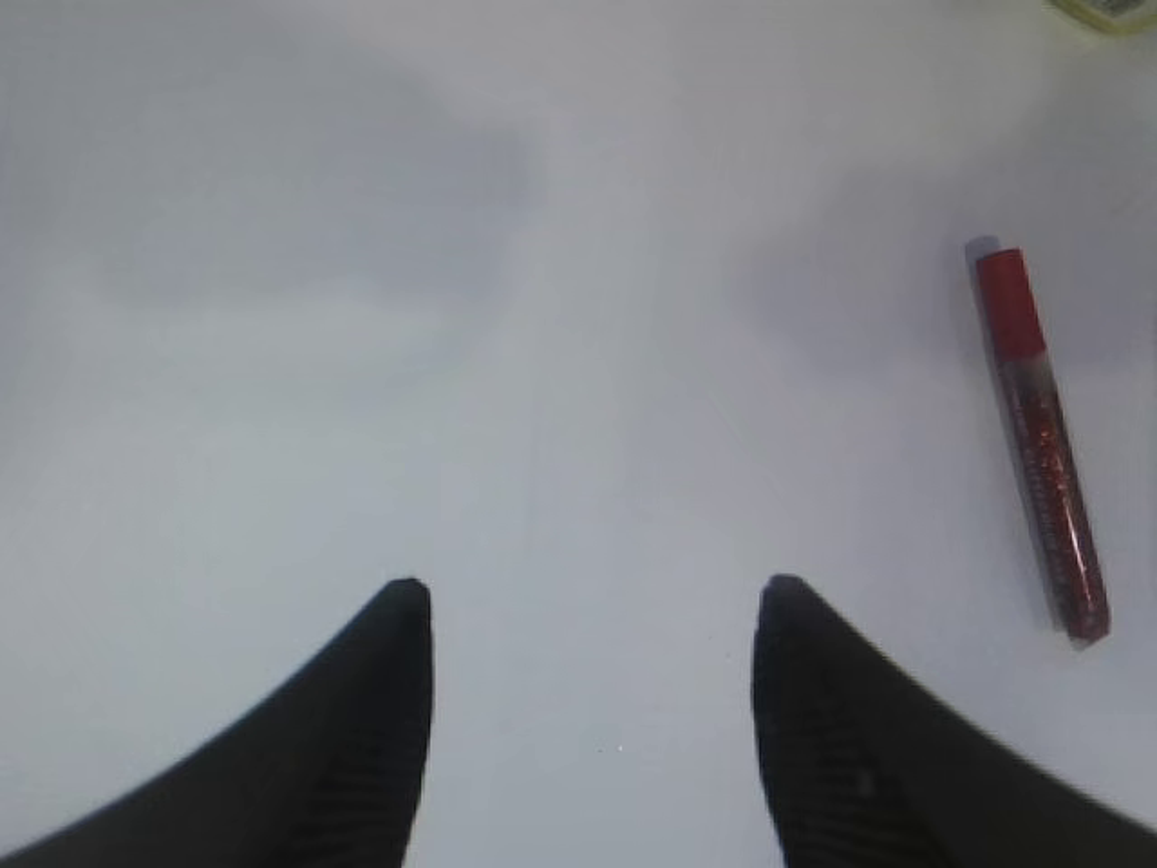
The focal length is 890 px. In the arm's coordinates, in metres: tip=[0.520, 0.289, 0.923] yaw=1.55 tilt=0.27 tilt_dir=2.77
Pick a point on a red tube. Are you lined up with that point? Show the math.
Red tube: pixel (1002, 275)
Going straight down, the gripper lands at: (540, 452)
Offset right in the picture ~ 0.138 m
Offset up in the picture ~ 0.055 m
Picture right, in the arm's axes = (cos(yaw), sin(yaw)) = (cos(1.55), sin(1.55)) = (0.021, 1.000)
Picture up, in the arm's axes = (-sin(yaw), cos(yaw)) = (-1.000, 0.021)
Move = offset right * picture right + offset up * picture up = 0.138 * (0.021, 1.000) + 0.055 * (-1.000, 0.021) = (-0.052, 0.139) m
Target = tip + move = (0.520, 0.289) + (-0.052, 0.139) = (0.468, 0.428) m
Distance to move = sqrt((-0.052)**2 + 0.139**2) = 0.148 m
Lined up (within 0.02 m)? 0.148 >= 0.02, so no
